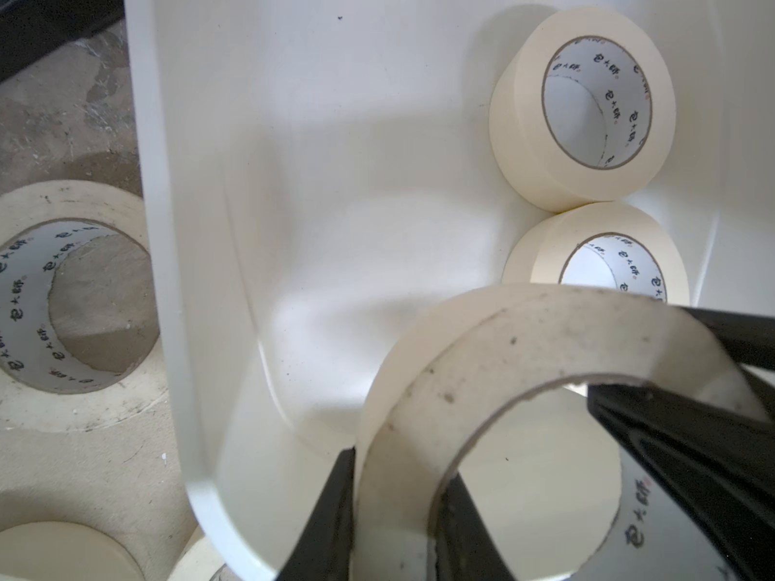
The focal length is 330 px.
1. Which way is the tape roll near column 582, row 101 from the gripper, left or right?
Should be right.
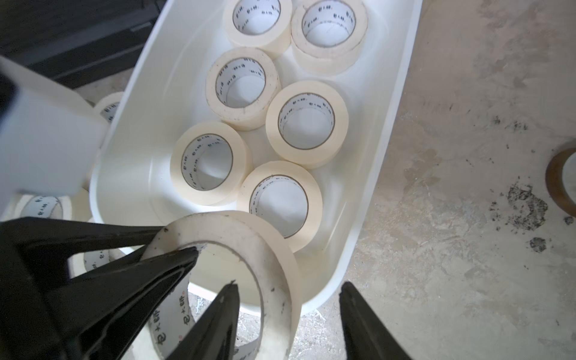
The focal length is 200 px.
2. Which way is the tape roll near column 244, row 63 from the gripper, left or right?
Should be left.
